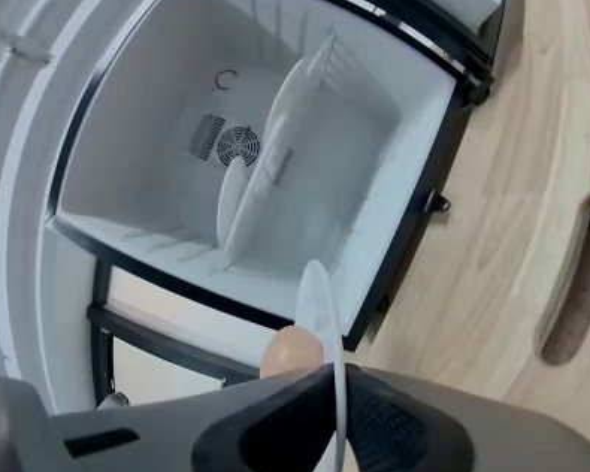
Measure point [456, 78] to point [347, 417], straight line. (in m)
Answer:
Around 0.391 metres.
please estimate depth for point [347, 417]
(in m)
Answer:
About 0.085 metres.
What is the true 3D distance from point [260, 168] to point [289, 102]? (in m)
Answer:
Approximately 0.091 metres.
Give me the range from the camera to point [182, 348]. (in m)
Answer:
It's roughly 1.086 metres from the lens.
